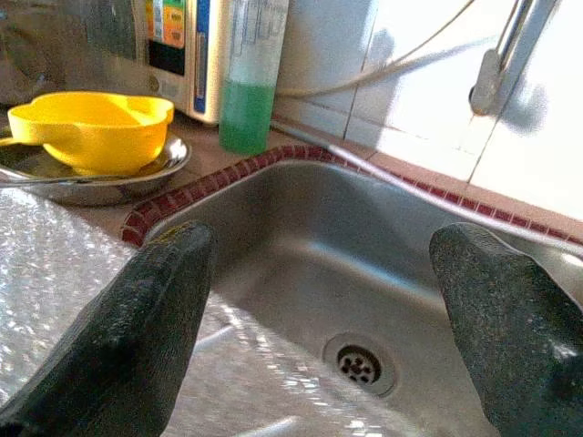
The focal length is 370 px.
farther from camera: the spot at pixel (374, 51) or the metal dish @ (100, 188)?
spot at pixel (374, 51)
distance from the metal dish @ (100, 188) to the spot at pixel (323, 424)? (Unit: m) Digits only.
0.218
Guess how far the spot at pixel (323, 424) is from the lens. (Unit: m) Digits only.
0.146
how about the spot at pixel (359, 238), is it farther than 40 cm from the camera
yes
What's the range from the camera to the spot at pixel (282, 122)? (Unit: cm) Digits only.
55.4
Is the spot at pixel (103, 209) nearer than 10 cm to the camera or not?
no
